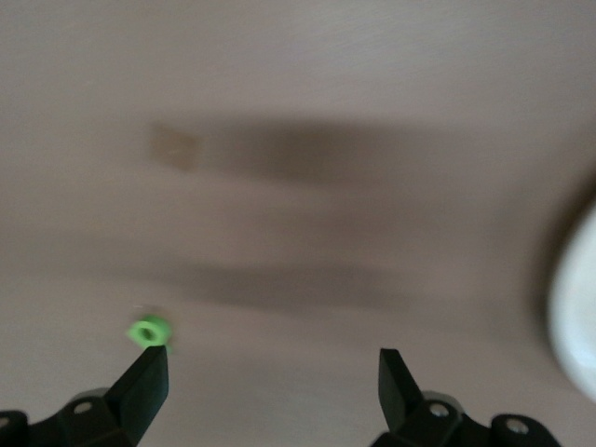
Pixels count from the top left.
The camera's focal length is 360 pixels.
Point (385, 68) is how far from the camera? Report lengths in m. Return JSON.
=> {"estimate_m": 0.188}
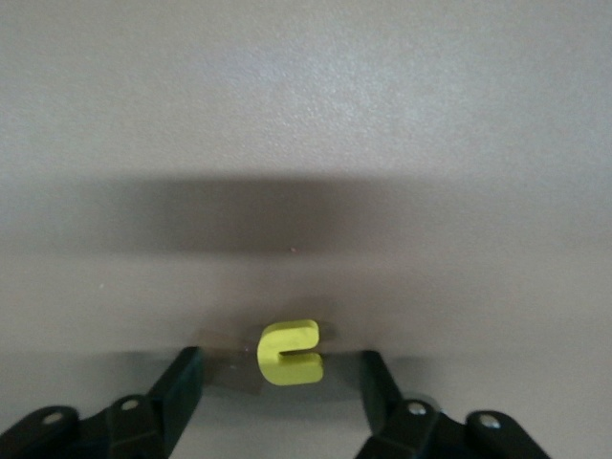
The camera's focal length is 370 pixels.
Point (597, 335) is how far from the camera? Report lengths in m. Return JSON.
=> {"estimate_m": 0.145}
